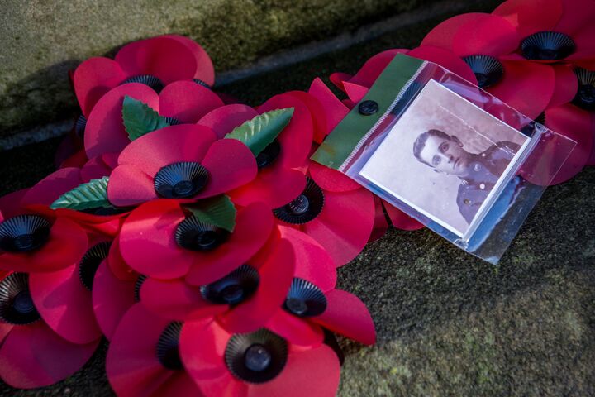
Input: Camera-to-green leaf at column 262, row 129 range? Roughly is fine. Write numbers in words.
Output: Forty-seven centimetres.
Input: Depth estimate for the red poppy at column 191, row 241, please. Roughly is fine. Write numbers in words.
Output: Forty-four centimetres.
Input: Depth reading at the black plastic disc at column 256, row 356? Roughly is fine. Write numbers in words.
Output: Forty-two centimetres.
